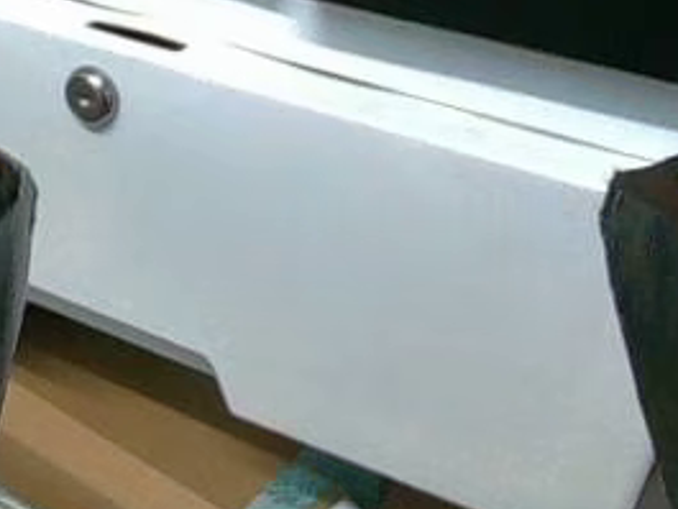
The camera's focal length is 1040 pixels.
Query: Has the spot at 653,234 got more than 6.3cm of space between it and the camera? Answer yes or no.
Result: yes
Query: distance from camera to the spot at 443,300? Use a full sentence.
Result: The spot at 443,300 lies at roughly 31.9cm from the camera.
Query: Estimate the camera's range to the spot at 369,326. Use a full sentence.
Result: The z-distance from the camera to the spot at 369,326 is 33.7cm.
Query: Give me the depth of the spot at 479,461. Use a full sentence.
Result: The spot at 479,461 sits 34.9cm from the camera.
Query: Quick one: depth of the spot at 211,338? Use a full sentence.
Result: Along the camera's viewing axis, the spot at 211,338 is 36.8cm out.
